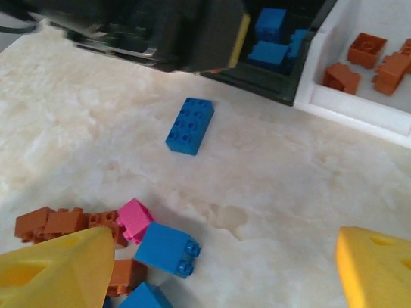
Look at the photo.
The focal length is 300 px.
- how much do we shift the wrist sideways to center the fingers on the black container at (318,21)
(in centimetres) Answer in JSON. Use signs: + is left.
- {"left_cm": -9.5}
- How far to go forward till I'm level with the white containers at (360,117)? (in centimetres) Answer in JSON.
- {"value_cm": 18.1}
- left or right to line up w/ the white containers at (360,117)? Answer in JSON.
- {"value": "right"}
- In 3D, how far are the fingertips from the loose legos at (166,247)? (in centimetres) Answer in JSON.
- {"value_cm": 16.8}
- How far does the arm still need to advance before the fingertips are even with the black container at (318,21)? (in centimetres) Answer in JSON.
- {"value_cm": 24.3}
